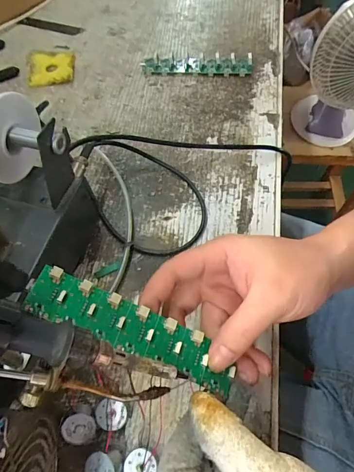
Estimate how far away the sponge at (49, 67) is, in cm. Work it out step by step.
Opposite edges: (29, 69), (74, 69)
Real size ≈ 5.9 cm
Size in the image = 74 - 29 = 45 px
Focal length ≈ 360 px
Depth = focal length · real size / size in the image = 360 · 5.9 / 45 = 47.2 cm
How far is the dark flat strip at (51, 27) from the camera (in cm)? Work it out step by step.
Opposite edges: (22, 20), (81, 32)
Real size ≈ 8.6 cm
Size in the image = √((81 - 22)² + (32 - 20)²) = 60 px
Depth = focal length · real size / size in the image = 360 · 8.6 / 60 = 51.6 cm
